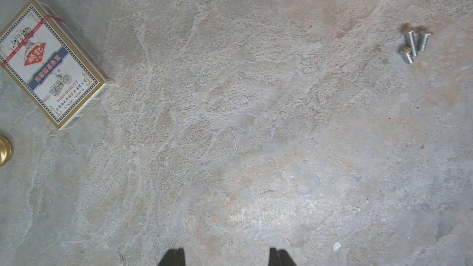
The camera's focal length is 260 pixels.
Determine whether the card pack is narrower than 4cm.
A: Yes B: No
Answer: B
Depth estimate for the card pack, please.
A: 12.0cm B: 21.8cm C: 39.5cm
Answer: B
